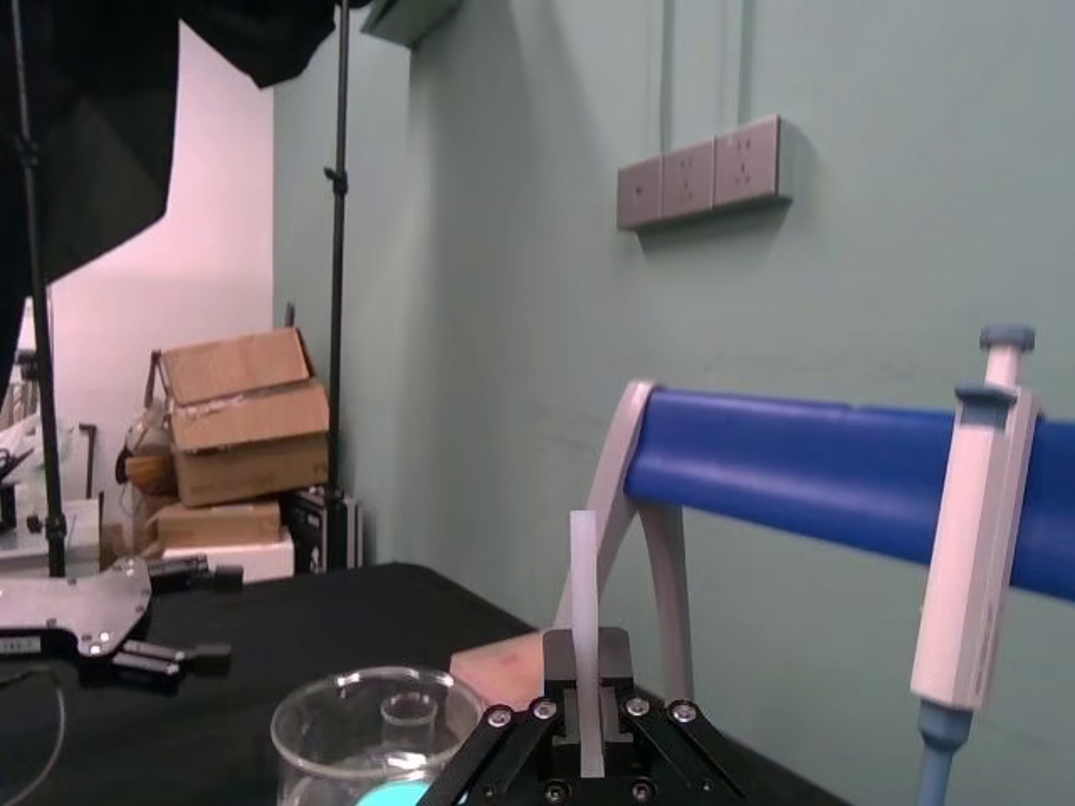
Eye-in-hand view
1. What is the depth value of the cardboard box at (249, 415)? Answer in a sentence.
The depth is 179.4 cm.
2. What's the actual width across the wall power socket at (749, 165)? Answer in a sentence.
I'd estimate 9.1 cm.
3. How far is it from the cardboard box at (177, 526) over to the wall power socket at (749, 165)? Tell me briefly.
Looks like 160.5 cm.
